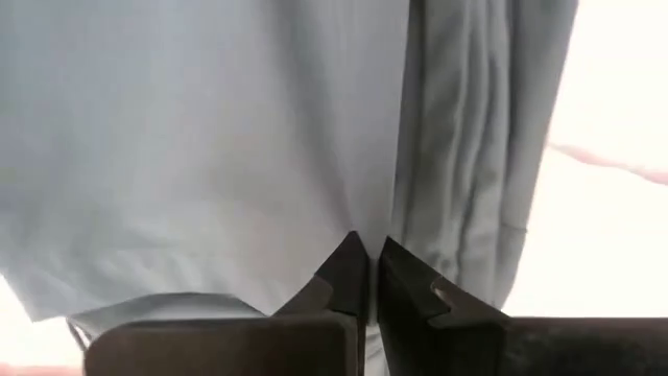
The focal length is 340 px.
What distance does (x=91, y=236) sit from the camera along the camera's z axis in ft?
0.589

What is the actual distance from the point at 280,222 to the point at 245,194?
0.022 m

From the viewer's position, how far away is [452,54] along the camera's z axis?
0.128 meters

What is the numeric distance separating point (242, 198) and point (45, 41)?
4.16 inches

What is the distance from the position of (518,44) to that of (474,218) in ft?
0.241

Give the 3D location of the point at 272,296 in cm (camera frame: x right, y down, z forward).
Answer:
(-3.5, 5.8, 18.6)

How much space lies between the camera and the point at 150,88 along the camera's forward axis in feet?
0.493

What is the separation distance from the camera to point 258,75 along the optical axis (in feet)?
0.483

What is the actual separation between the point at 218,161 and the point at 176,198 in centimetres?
3.1

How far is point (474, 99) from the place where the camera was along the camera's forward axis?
135 mm

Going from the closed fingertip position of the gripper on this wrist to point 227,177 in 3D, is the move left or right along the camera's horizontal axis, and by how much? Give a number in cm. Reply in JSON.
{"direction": "left", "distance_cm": 6.4}

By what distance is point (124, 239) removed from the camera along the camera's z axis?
180 millimetres

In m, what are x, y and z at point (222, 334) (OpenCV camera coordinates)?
(-0.012, 0.015, 0.035)

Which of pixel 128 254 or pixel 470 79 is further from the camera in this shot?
pixel 128 254

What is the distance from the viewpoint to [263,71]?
0.480 ft

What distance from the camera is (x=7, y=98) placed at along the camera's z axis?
15.2 cm

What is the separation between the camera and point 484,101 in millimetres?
136

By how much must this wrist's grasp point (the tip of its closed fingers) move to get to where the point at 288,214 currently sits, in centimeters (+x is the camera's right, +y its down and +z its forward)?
(-3.5, -0.7, 6.1)

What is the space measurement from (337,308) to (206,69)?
127 mm

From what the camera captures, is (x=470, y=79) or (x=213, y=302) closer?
(x=470, y=79)

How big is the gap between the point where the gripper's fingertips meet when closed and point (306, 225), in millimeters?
66

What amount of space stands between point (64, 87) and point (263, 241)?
115 millimetres

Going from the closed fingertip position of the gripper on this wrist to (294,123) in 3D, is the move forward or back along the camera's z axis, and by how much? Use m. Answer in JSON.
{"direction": "forward", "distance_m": 0.044}

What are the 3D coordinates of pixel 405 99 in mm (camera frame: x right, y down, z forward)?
(28, -37, 137)
